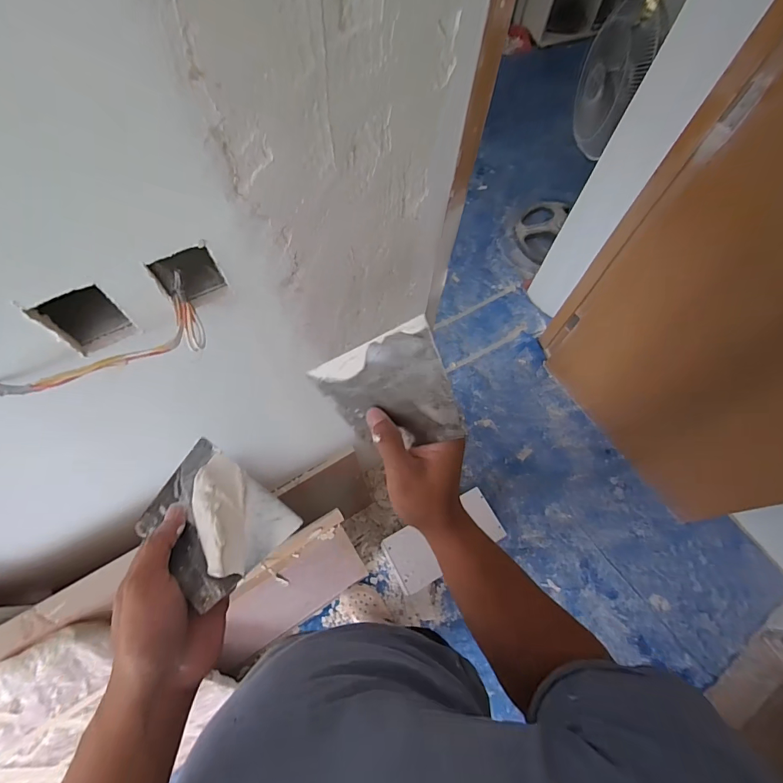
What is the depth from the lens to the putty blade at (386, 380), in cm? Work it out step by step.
Edge pixels: (310, 379), (426, 321)
Actual size across the view: about 10.7 cm
Size in the image = sqrt((426 - 310)^2 + (379 - 321)^2) = 130 px
Focal length: about 400 px
Distance = focal length * actual size / size in the image = 400 * 10.7 / 130 = 32.9 cm
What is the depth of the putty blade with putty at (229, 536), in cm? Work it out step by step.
Edge pixels: (188, 603), (286, 505)
Actual size across the view: about 11.6 cm
Size in the image = sqrt((286 - 188)^2 + (603 - 505)^2) = 139 px
Distance = focal length * actual size / size in the image = 400 * 11.6 / 139 = 33.4 cm
